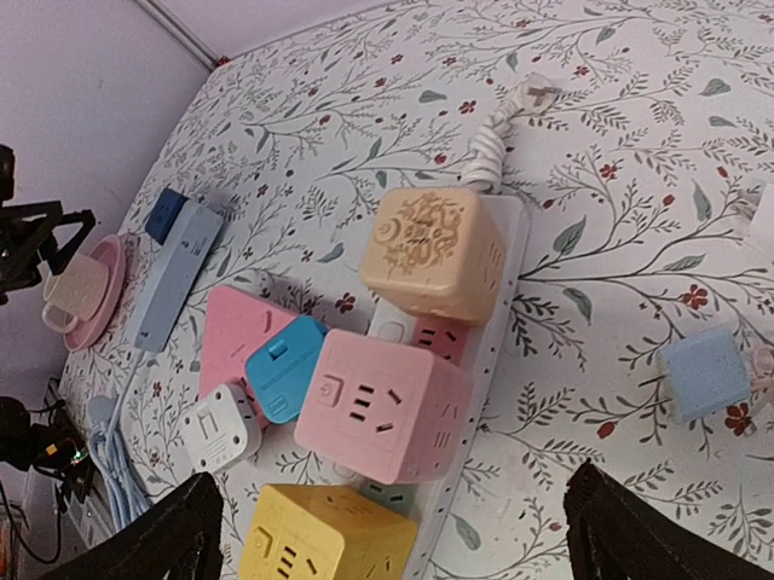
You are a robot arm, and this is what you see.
remaining stroke from the jaw tips to the cream cube at (429, 254): 113 millimeters.
remaining stroke from the jaw tips to the pink cube at (381, 405): 70 millimeters.
remaining stroke from the jaw tips to the white strip: 133 millimeters.
remaining stroke from the jaw tips to the yellow cube at (333, 538): 28 millimeters.
